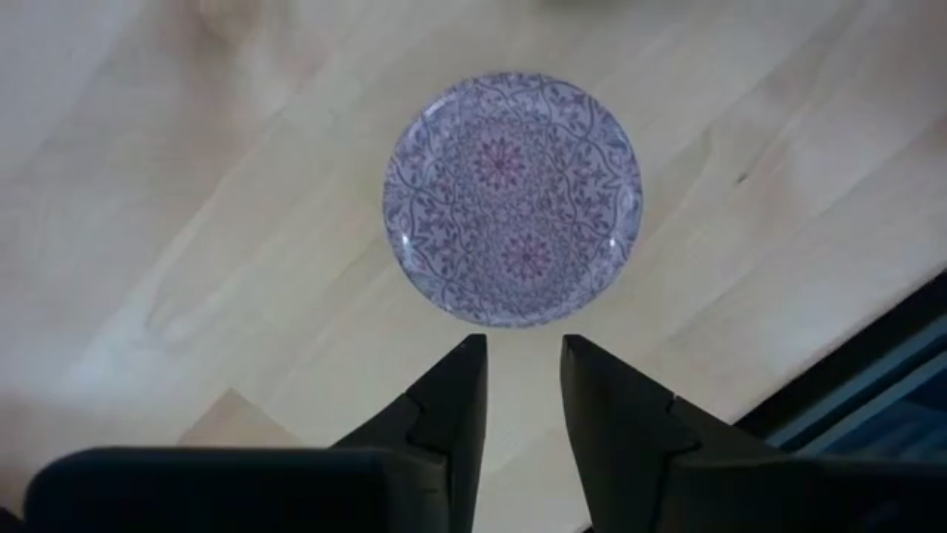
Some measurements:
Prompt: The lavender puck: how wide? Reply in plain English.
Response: I'd put it at 6.3cm.

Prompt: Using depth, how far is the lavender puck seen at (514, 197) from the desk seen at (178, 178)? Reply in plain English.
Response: Best guess: 11.3cm.

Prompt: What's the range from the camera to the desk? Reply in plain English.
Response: I'd estimate 15.4cm.

